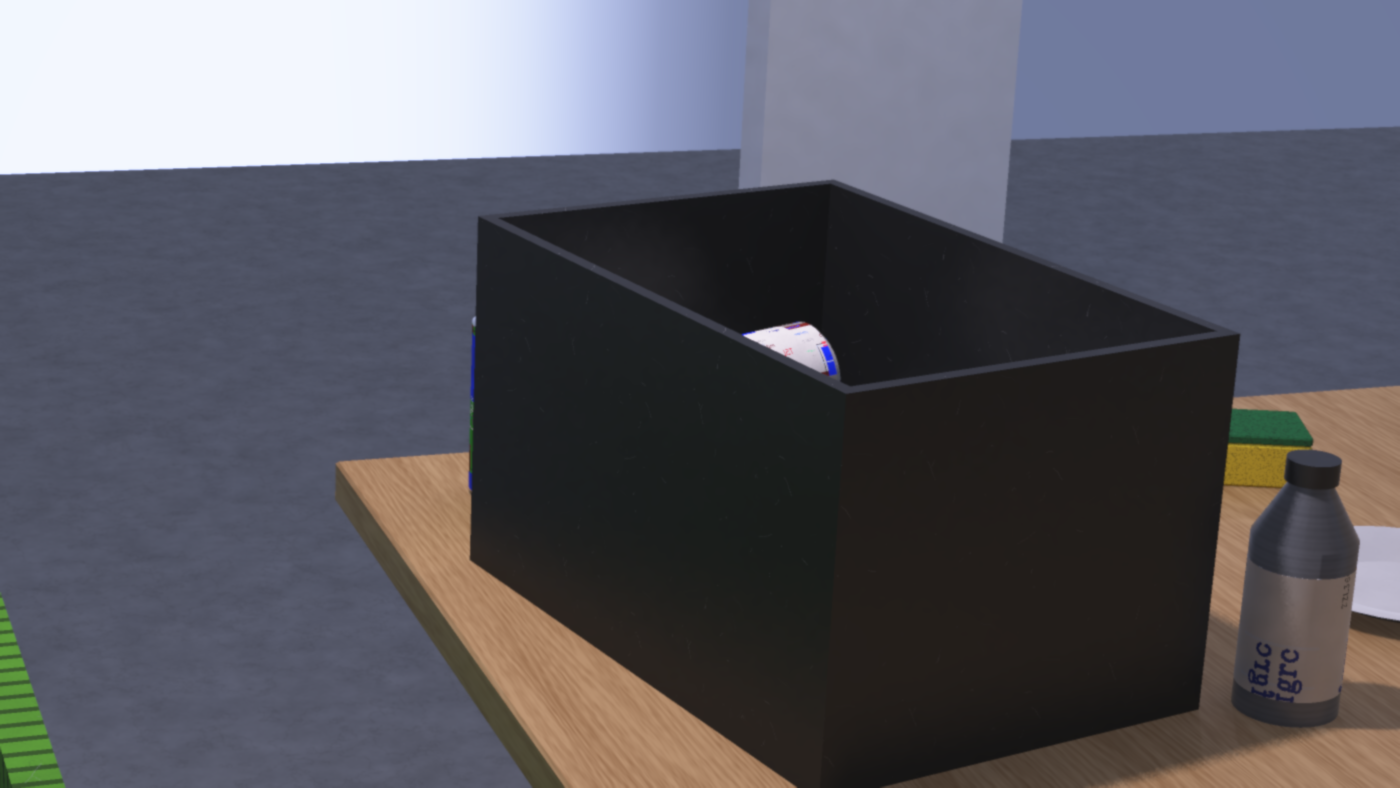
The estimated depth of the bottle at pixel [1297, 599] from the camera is 152 cm.
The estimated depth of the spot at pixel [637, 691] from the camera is 155 cm.
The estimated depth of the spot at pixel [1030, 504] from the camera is 145 cm.
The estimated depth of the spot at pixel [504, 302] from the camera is 165 cm.
